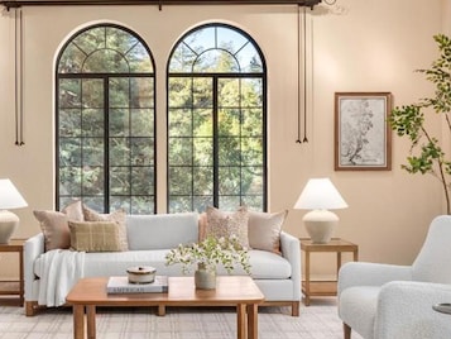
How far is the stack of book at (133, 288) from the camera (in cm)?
358.5
